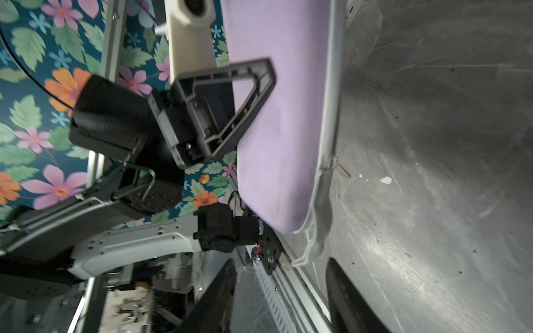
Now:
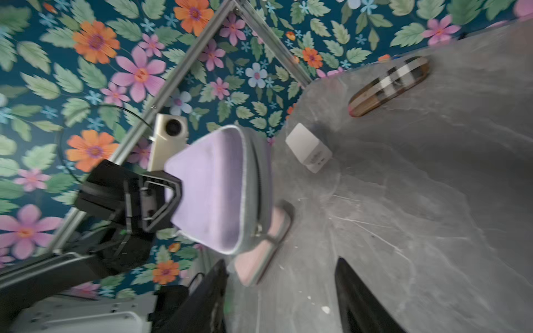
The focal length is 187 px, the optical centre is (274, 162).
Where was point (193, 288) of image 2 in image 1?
[232, 208]
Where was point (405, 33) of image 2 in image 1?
out of view
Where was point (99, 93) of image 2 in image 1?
[43, 14]
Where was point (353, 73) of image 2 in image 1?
out of view
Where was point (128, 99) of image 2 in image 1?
[81, 15]
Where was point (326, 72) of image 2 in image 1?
out of view
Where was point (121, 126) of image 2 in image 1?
[91, 57]
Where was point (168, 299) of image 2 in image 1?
[209, 219]
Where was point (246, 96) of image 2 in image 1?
out of view
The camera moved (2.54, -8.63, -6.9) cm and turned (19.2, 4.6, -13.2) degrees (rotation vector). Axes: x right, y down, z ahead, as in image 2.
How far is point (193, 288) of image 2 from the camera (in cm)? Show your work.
Same point in image 1: (232, 208)
Lens distortion: small, but non-square pixels can throw off triangulation
Depth ~ 63.8 cm
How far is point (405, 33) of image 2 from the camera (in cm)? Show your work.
Same point in image 1: out of view, so can't triangulate
Depth ~ 40.8 cm
